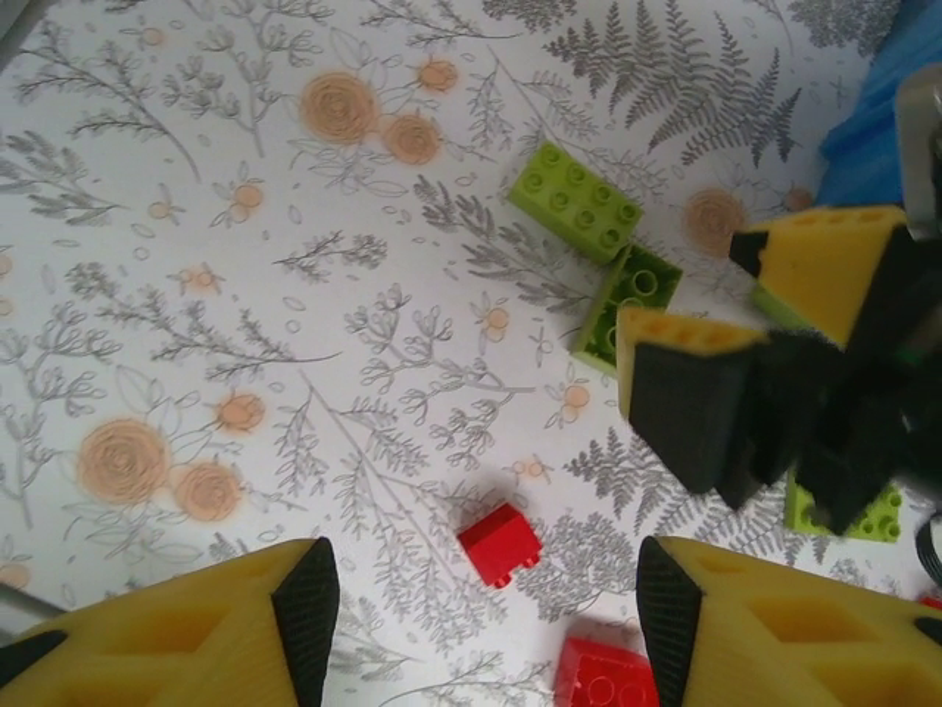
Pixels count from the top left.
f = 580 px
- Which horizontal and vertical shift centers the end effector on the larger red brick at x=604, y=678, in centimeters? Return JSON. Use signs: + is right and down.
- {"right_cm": 5.8, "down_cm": 18.2}
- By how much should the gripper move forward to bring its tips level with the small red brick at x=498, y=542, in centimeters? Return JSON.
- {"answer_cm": 12.5}
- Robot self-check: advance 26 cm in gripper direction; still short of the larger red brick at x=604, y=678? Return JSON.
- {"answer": false}
